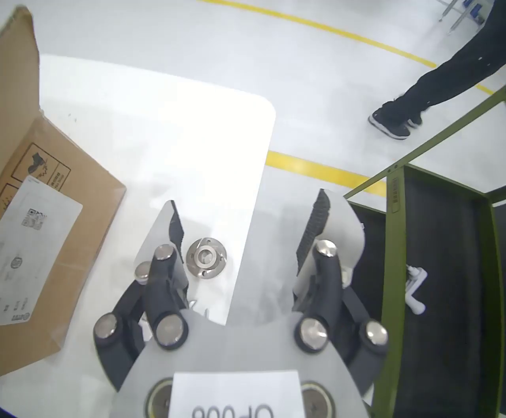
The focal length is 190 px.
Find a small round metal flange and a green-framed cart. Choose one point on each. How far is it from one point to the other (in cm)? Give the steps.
Small round metal flange: at (205, 258), depth ~ 25.6 cm
Green-framed cart: at (435, 245), depth ~ 50.6 cm
Difference across the image ~ 61.0 cm
Depth difference = 50.6 - 25.6 = 25.0 cm
Distance = sqrt(difference across the image**2 + depth difference**2) = sqrt(61.0**2 + 25.0**2) = 65.9 cm
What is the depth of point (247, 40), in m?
1.368
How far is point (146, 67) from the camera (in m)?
1.196
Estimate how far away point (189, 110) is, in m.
0.356
